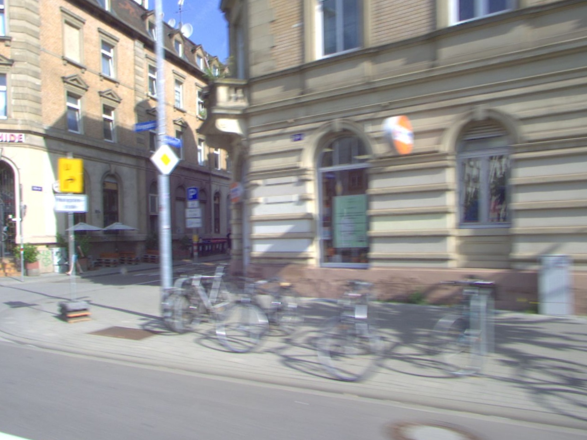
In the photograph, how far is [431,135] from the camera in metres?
9.46

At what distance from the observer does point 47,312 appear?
9.29m

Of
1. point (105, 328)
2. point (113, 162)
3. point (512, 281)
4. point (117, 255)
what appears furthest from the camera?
point (113, 162)

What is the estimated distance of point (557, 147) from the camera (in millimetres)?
8373

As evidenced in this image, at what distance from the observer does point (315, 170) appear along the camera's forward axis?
10972 millimetres

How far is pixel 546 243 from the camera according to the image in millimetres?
8460

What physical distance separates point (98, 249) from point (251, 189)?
15248 mm

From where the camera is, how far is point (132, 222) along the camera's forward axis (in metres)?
26.1

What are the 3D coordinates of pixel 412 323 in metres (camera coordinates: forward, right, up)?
(7.63, 1.97, -1.66)

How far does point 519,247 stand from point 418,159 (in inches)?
98.4

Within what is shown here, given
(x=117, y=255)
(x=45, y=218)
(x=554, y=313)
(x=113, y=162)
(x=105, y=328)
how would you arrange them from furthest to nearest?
(x=113, y=162)
(x=117, y=255)
(x=45, y=218)
(x=554, y=313)
(x=105, y=328)

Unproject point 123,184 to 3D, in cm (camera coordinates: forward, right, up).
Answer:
(2549, -981, 197)

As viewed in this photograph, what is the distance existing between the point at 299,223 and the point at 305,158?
1506mm

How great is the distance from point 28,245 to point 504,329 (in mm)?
18886

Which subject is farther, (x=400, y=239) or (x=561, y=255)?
(x=400, y=239)

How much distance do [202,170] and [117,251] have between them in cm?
1164

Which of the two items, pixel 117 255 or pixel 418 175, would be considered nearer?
pixel 418 175

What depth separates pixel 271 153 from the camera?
11.3 meters

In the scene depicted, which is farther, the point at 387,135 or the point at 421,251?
the point at 421,251

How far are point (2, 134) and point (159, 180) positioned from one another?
10274 mm

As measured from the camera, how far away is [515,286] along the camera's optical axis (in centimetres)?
857

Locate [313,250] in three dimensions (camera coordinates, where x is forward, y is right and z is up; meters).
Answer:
(10.91, 0.46, -0.70)

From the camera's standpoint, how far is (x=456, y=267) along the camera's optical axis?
9.32 meters
